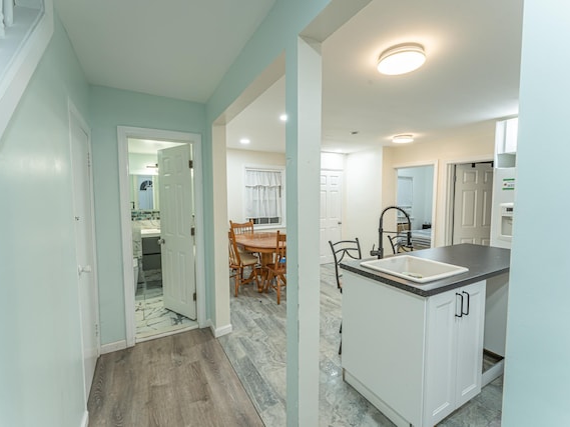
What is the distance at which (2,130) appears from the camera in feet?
2.38

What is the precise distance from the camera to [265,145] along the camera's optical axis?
468 cm

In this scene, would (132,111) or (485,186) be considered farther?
(485,186)

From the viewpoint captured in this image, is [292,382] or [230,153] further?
[230,153]

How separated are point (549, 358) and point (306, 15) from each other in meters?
1.36

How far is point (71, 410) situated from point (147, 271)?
3660 millimetres

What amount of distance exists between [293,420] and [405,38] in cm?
236

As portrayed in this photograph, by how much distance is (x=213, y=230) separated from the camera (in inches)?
99.5

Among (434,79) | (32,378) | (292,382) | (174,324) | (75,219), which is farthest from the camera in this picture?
(174,324)

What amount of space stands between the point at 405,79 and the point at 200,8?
1757 millimetres

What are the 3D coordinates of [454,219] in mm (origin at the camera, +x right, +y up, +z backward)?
(2860, -102, -4411)

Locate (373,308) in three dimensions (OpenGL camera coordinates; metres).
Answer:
(0.59, -0.64, -1.74)

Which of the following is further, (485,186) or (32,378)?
(485,186)

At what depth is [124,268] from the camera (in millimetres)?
2364

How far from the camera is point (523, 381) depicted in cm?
50

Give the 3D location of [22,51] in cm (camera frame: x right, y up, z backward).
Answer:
(-93, 58, -87)

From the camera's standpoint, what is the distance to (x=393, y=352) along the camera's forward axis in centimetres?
162

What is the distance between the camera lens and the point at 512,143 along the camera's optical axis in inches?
122

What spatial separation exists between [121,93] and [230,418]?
280cm

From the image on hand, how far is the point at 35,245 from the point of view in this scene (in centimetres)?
101

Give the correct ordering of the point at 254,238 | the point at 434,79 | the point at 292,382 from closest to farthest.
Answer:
the point at 292,382 → the point at 434,79 → the point at 254,238

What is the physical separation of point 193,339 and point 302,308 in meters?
1.88

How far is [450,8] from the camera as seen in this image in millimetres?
1427
